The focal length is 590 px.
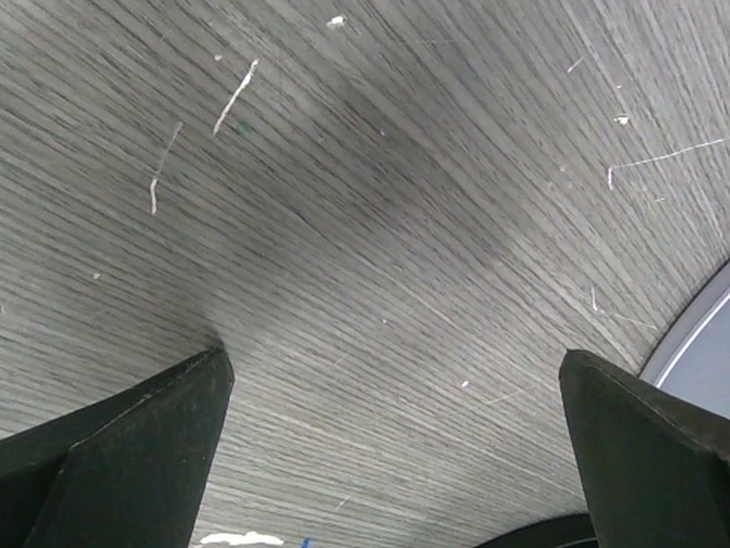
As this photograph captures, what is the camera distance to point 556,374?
214mm

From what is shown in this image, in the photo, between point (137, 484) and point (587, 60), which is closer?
point (137, 484)

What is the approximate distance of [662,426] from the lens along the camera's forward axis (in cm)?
8.9

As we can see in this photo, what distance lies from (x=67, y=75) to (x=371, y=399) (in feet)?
0.40

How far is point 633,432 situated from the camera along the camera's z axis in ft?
0.33

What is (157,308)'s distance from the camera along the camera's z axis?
13.7cm

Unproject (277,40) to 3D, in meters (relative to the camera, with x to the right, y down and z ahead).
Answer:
(-0.017, -0.045, 0.114)

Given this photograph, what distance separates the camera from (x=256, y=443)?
0.572 ft

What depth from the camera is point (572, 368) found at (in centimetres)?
13.7

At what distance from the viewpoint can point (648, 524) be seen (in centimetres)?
9.3

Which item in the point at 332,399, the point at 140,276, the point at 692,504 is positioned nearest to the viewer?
the point at 692,504

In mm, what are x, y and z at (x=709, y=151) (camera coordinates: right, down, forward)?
(108, -39, 177)

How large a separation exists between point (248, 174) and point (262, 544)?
14.0 cm

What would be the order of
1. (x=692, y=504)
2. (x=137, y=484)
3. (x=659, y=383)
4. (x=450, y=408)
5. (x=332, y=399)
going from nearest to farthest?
(x=692, y=504)
(x=137, y=484)
(x=332, y=399)
(x=450, y=408)
(x=659, y=383)

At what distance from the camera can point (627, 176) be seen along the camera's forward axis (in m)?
0.17

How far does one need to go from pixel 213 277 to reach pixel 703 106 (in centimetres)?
14.6

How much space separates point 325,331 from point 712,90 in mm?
130

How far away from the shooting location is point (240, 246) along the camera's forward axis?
13.6 cm

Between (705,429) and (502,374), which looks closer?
(705,429)

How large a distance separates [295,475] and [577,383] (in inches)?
3.96

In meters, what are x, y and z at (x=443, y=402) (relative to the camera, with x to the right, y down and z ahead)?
(0.027, 0.044, 0.197)

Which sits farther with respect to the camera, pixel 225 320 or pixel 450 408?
pixel 450 408

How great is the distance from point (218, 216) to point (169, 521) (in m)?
0.06
